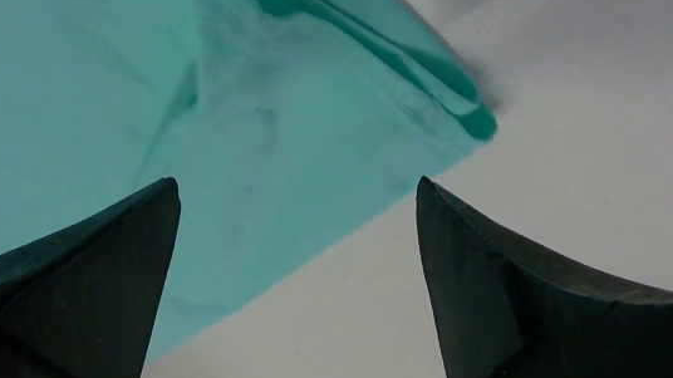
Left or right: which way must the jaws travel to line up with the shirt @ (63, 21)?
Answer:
left
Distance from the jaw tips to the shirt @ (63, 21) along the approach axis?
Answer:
79 mm
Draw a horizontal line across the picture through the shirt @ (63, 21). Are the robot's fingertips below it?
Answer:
yes
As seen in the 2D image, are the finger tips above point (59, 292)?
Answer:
yes
